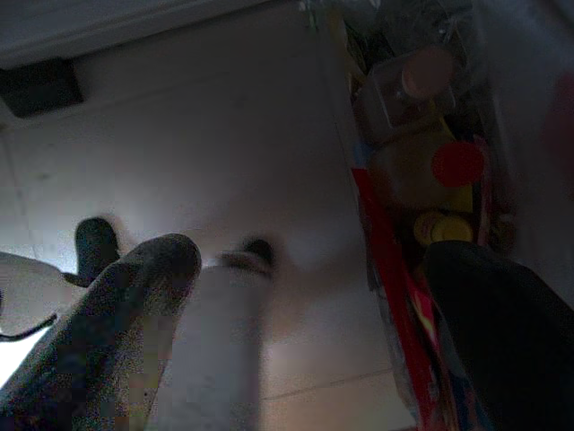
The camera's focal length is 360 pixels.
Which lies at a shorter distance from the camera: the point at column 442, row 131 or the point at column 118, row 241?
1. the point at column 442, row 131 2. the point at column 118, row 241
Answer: 1
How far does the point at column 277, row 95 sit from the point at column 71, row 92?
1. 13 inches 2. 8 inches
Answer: 1
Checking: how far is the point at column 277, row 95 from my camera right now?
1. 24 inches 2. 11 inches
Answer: 1
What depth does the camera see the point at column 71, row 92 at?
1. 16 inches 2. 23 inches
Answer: 2
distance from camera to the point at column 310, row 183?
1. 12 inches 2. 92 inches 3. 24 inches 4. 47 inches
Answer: 3
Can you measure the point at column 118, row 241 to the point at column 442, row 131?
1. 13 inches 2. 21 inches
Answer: 2
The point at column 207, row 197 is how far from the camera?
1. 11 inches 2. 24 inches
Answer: 2
